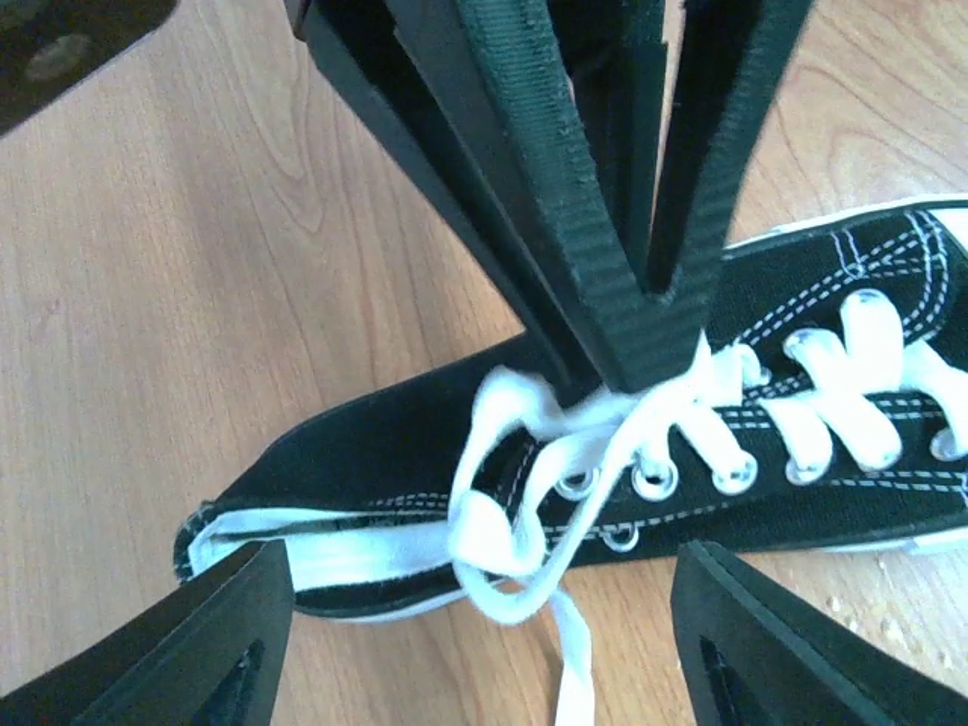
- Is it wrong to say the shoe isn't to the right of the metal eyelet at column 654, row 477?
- Yes.
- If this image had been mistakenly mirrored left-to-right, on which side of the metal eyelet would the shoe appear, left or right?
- Left.
